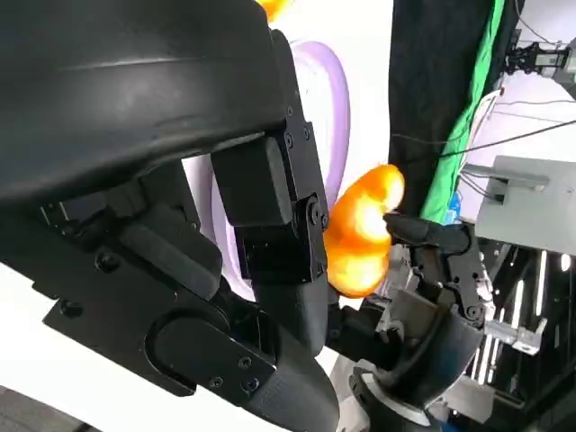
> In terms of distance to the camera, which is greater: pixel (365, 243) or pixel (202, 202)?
pixel (365, 243)
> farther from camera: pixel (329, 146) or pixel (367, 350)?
pixel (329, 146)
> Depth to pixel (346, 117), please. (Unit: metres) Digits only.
0.349
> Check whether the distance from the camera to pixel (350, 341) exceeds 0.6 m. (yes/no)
No.
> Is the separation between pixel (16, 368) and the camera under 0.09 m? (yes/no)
No.
